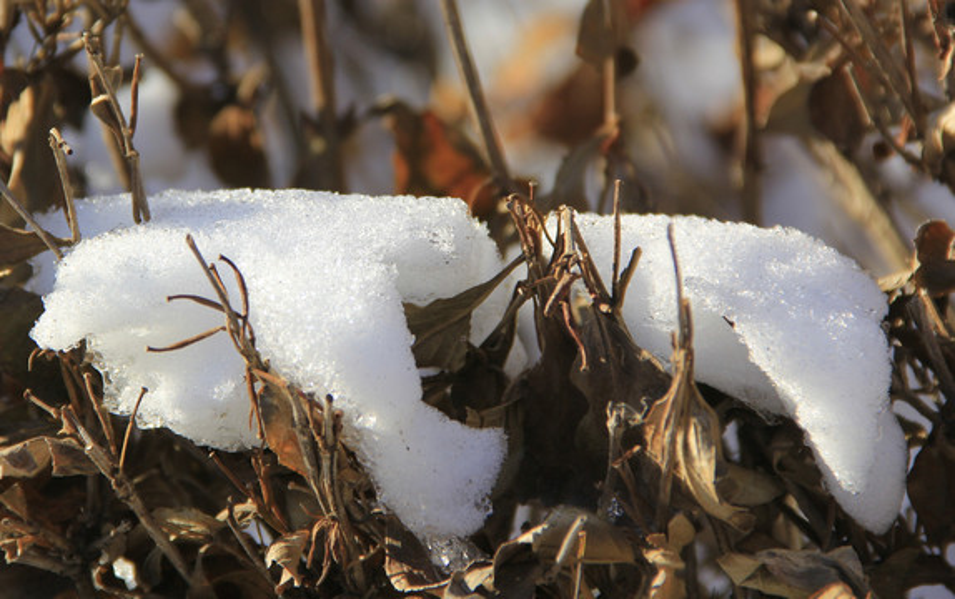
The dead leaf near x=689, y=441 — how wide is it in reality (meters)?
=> 0.016 m
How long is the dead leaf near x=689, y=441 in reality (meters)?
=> 0.043 m
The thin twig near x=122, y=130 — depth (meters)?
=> 0.327 m
